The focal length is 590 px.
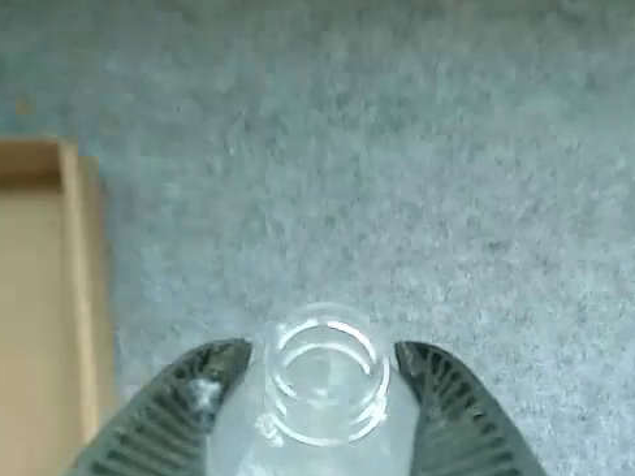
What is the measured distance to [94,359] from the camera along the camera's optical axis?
0.243 m

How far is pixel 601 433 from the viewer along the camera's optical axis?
0.951 feet

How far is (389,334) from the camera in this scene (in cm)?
29.3

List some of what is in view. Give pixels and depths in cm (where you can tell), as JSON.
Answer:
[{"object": "cardboard box", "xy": [76, 254], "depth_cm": 24.7}, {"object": "clear bottle", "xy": [324, 385]}]

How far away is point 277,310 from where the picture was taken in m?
0.292

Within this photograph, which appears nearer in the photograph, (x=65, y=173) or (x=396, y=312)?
(x=65, y=173)

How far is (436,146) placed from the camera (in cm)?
30.8

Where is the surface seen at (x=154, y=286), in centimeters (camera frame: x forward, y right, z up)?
(29.0, -8.0, -2.4)

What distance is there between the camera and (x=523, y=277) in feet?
0.987

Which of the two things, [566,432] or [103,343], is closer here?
[103,343]

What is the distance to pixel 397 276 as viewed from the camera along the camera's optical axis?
29.8 cm

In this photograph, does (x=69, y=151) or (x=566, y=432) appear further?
(x=566, y=432)

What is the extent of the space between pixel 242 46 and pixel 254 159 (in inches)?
2.39

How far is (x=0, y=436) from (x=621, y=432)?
299mm

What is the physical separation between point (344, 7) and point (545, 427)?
24.2 cm

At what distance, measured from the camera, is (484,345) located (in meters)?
0.295

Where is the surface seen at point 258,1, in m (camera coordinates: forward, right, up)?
(0.313, -0.031, 0.125)

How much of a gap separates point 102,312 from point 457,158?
0.190 meters
